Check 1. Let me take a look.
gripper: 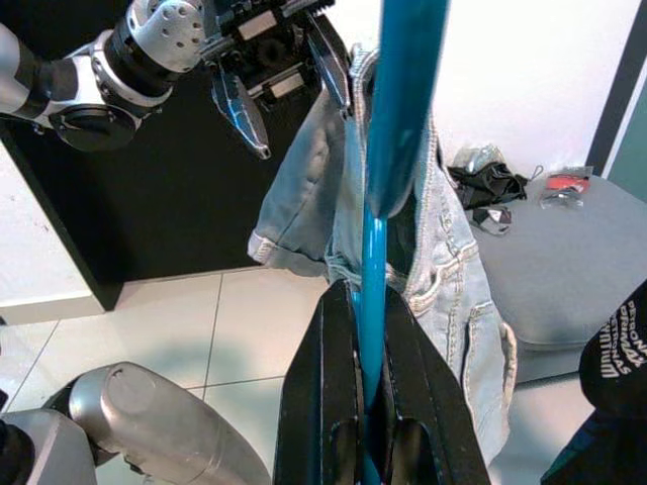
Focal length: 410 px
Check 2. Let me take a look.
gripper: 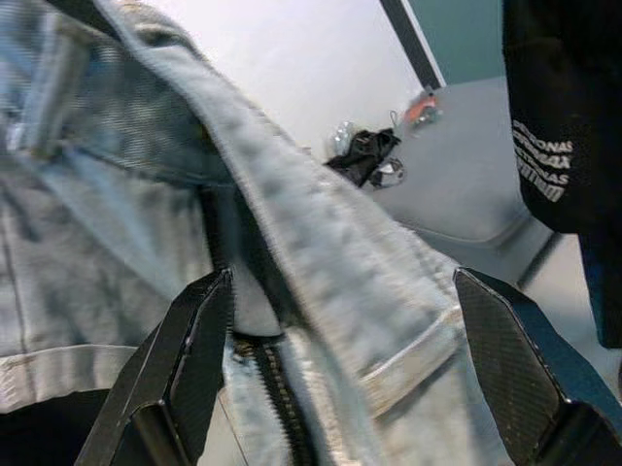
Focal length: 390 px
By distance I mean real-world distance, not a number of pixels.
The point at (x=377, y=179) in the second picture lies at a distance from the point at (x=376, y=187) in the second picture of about 21 millimeters.
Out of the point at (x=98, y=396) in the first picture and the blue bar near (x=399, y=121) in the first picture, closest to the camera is the blue bar near (x=399, y=121) in the first picture.
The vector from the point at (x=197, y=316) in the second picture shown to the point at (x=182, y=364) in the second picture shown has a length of 12 millimeters.
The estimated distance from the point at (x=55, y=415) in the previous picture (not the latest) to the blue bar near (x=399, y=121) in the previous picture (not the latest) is 404 millimeters.
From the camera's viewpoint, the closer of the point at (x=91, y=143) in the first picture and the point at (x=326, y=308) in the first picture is the point at (x=326, y=308) in the first picture.
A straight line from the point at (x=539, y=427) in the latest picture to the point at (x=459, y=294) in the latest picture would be 43 millimeters long.
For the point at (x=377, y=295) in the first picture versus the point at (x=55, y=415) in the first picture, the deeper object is the point at (x=55, y=415) in the first picture.
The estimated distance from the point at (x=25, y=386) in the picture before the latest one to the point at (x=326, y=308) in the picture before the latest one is 1432 millimeters.
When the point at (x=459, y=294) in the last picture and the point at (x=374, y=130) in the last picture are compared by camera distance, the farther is the point at (x=374, y=130) in the last picture.
